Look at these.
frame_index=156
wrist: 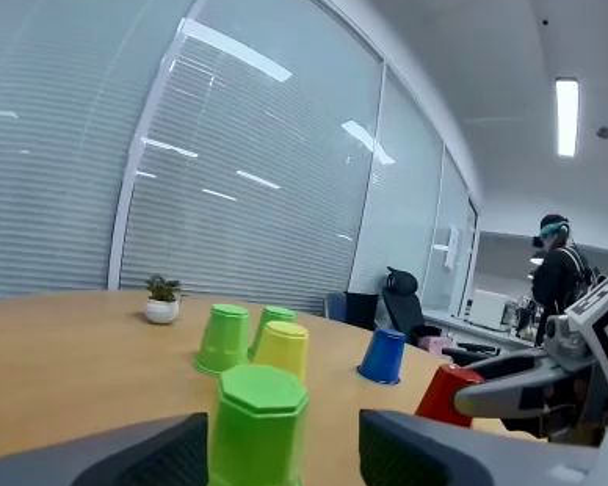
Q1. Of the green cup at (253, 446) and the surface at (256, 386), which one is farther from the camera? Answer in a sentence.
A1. The surface at (256, 386) is the farther one.

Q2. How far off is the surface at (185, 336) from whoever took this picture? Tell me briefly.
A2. About 33.3 cm.

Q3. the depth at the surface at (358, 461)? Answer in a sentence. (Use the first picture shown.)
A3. The depth is 13.2 cm.

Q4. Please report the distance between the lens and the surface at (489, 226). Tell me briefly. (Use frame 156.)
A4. Looks like 357.1 cm.

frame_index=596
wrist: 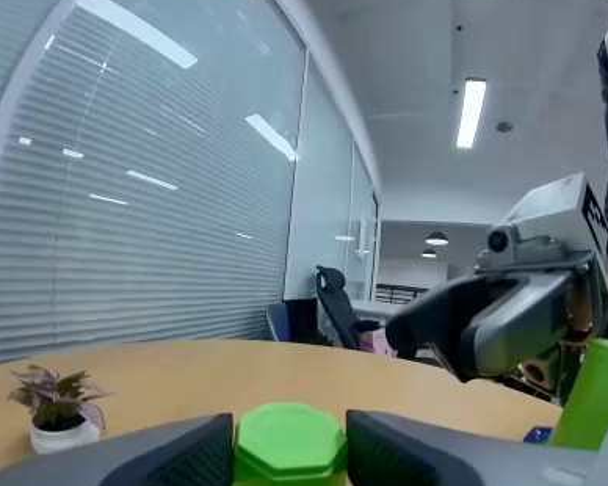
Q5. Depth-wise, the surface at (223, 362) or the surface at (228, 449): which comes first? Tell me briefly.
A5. The surface at (228, 449).

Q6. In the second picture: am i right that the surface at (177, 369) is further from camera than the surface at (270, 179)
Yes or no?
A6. No

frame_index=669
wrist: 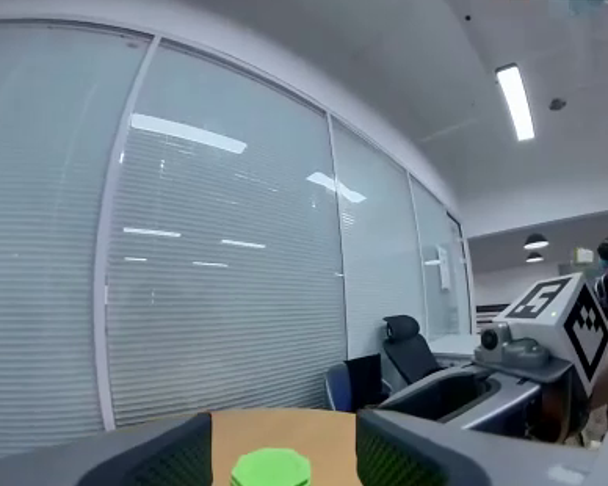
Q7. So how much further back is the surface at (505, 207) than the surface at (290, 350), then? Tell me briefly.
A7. About 239.5 cm further away.

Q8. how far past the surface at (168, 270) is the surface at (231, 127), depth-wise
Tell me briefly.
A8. About 33.7 cm.

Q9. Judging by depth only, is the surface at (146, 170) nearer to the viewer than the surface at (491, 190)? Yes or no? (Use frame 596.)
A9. Yes

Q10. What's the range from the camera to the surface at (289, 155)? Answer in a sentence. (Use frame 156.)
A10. It's 101.2 cm away.

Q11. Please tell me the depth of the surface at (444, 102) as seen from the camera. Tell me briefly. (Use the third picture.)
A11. Depth: 270.9 cm.

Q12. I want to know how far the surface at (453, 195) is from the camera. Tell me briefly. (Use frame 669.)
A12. Depth: 364.8 cm.

